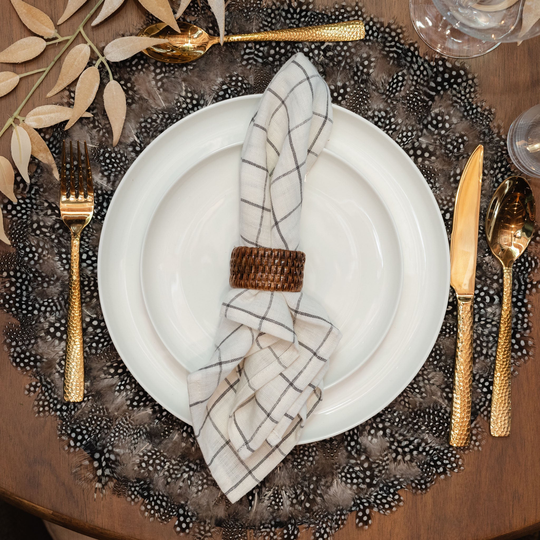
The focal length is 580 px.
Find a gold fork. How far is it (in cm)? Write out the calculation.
Pixel: (75, 222)
Opposite edges: (75, 399), (77, 142)
Size in the image = √((77 - 75)² + (399 - 142)²) = 257 px
True size ≈ 20.0 cm
Distance = focal length · true size / size in the image = 580 · 20.0 / 257 = 45.1 cm
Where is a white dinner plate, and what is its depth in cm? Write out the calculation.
Pixel: (370, 168)
Opposite edges: (103, 230), (446, 290)
Size in the image = √((446 - 103)² + (290 - 230)²) = 348 px
True size ≈ 27.2 cm
Distance = focal length · true size / size in the image = 580 · 27.2 / 348 = 45.3 cm
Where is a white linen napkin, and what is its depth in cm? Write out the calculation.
Pixel: (268, 322)
Opposite edges: (239, 497), (300, 53)
Size in the image = √((300 - 239)² + (497 - 53)²) = 448 px
True size ≈ 33.9 cm
Distance = focal length · true size / size in the image = 580 · 33.9 / 448 = 43.9 cm
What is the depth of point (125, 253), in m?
0.448
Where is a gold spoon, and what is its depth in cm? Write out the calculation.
Pixel: (507, 249)
Opposite edges: (498, 435), (513, 176)
Size in the image = √((513 - 498)² + (435 - 176)²) = 259 px
True size ≈ 20.9 cm
Distance = focal length · true size / size in the image = 580 · 20.9 / 259 = 46.8 cm
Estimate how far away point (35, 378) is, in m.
0.455
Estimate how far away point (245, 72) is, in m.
0.457
